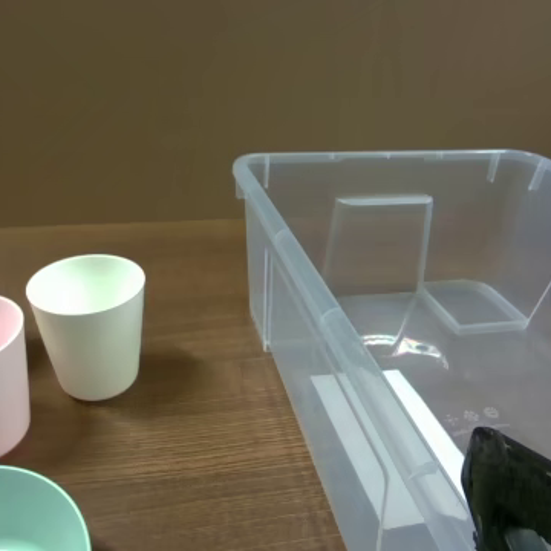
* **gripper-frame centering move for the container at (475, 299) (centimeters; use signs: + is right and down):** (23.5, 15.5)
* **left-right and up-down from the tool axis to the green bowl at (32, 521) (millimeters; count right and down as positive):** (-97, 146)
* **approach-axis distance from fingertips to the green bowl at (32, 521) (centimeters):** 9.6
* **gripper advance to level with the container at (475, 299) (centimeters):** 34.5
